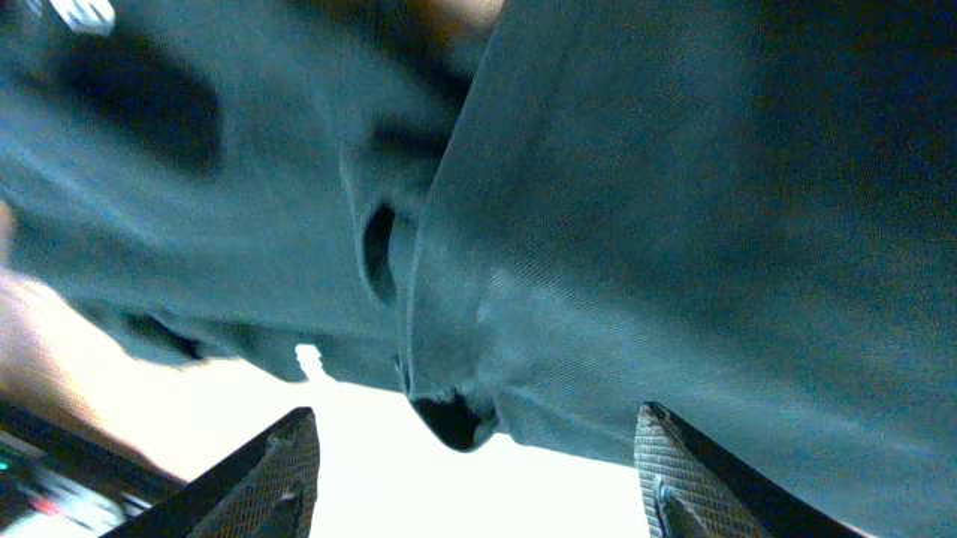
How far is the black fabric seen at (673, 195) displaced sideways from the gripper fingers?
Right by 5.2 centimeters.
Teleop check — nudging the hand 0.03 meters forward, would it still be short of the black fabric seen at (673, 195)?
Yes.
